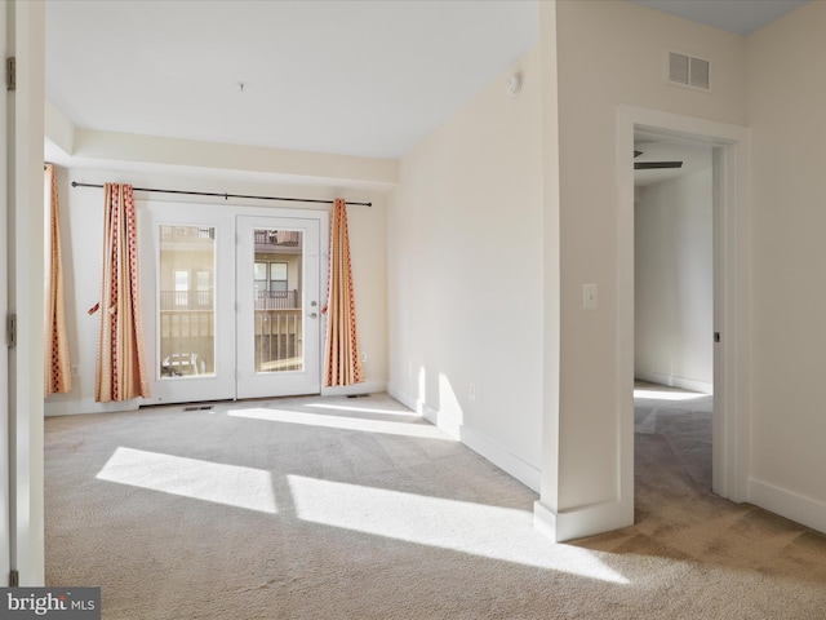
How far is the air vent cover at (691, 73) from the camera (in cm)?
245.7
